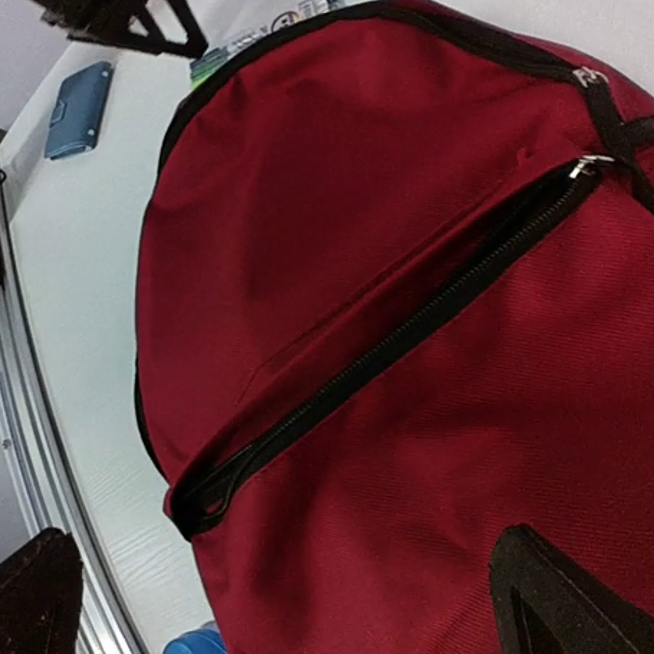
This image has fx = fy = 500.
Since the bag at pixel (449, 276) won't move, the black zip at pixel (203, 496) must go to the right in the image to meet it.
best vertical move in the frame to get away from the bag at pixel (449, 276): down
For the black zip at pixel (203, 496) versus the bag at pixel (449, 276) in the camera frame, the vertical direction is down.
